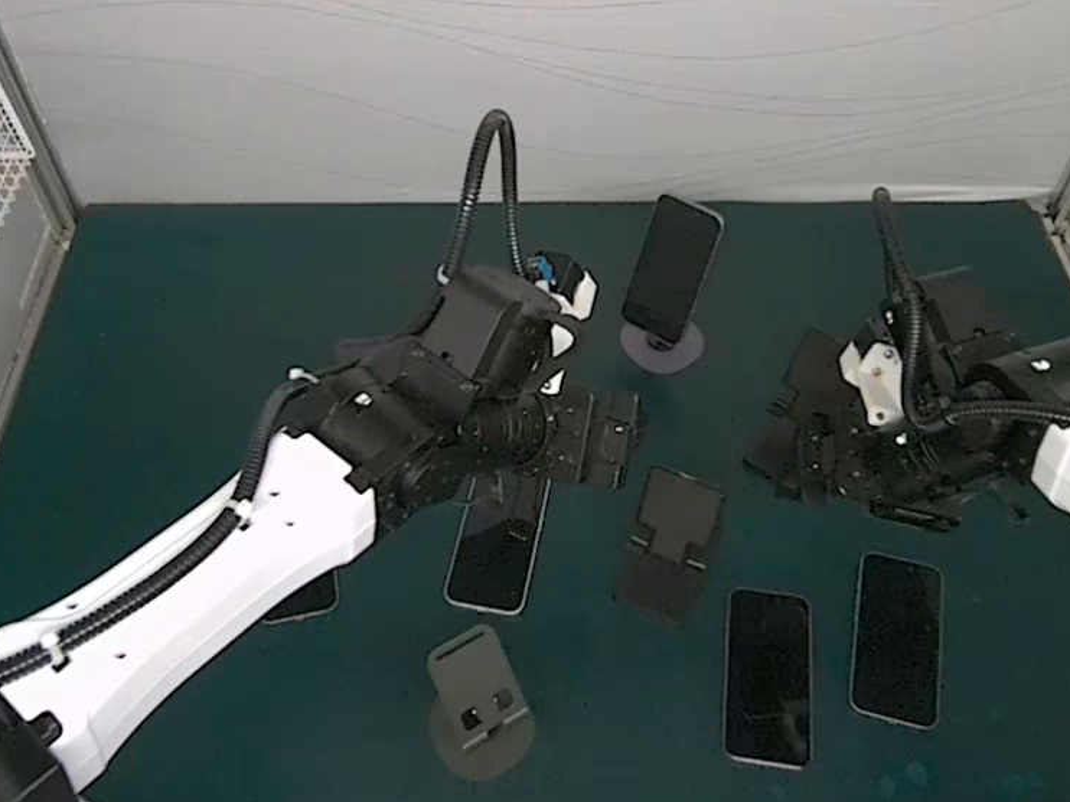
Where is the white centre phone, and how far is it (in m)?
(469, 577), 0.934 m
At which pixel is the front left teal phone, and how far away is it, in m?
(893, 600), 0.922 m
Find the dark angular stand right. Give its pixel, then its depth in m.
(799, 440), 0.762 m
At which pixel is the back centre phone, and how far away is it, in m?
(681, 243), 1.008 m
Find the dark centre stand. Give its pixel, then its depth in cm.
(668, 553), 91.5 cm
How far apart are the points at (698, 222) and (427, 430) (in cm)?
51.6
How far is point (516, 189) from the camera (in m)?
0.679
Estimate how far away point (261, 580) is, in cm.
48.9
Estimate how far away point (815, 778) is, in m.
0.839
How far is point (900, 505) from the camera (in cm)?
74.2
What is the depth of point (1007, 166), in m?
1.245
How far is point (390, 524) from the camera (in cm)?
54.8
